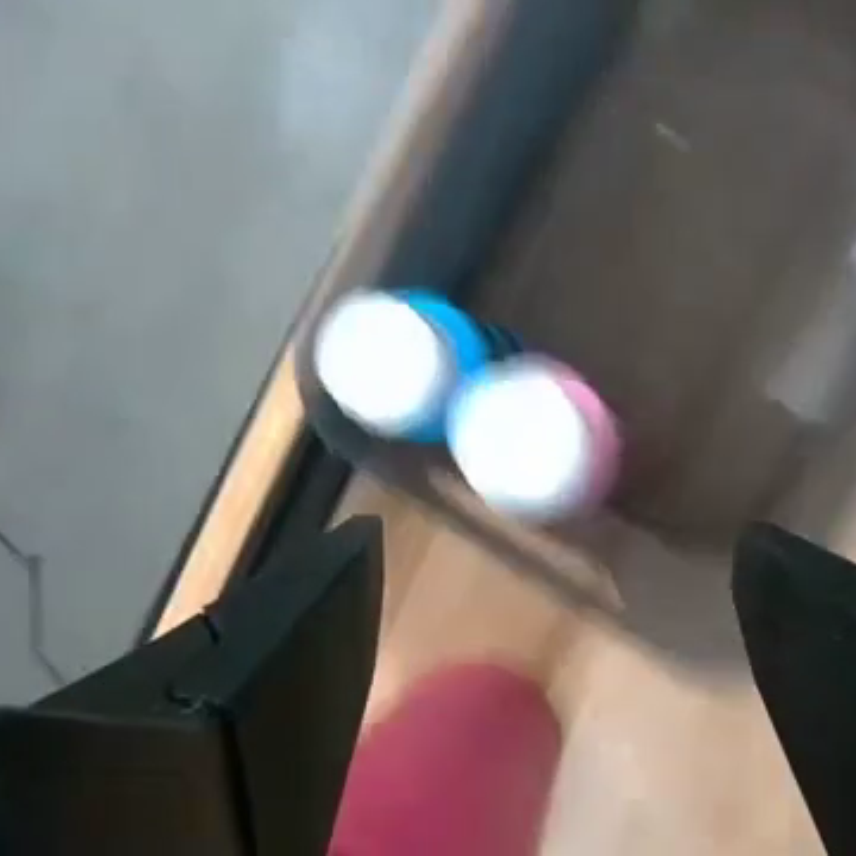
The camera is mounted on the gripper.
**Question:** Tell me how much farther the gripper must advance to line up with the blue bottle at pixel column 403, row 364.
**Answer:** I'd say 5.7 cm.

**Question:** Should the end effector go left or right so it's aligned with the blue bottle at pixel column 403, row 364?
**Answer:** The answer is left.

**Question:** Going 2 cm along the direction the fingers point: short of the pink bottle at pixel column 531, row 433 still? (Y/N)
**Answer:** Y

